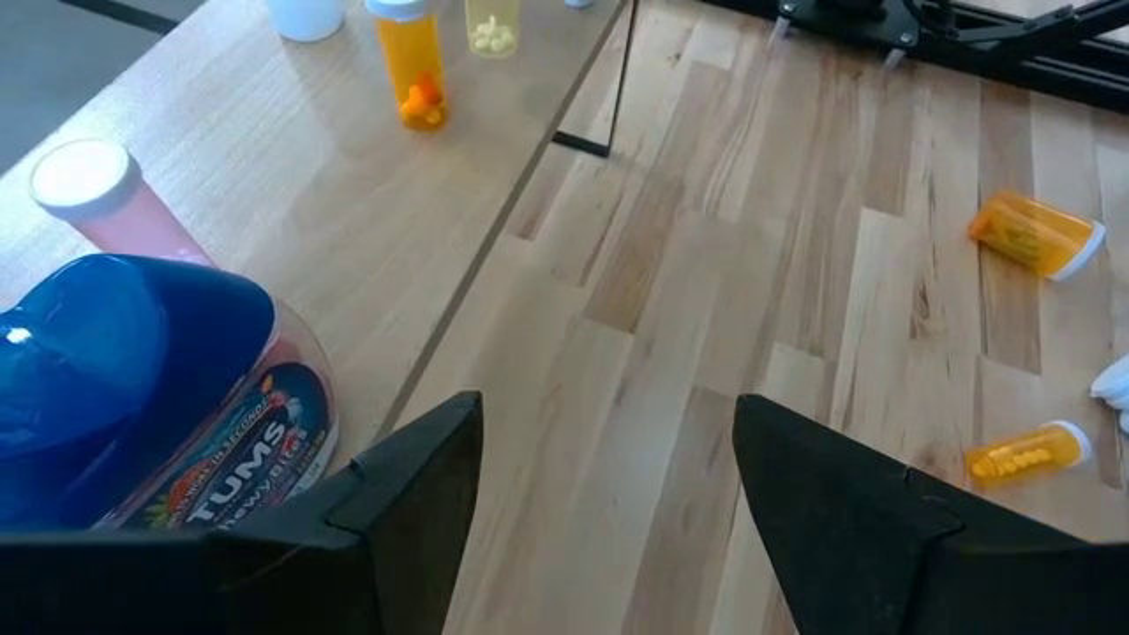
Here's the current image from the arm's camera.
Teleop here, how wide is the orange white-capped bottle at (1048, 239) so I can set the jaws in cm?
4.5
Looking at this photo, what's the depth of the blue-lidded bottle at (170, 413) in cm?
11.1
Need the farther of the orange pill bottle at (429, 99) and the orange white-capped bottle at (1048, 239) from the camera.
orange white-capped bottle
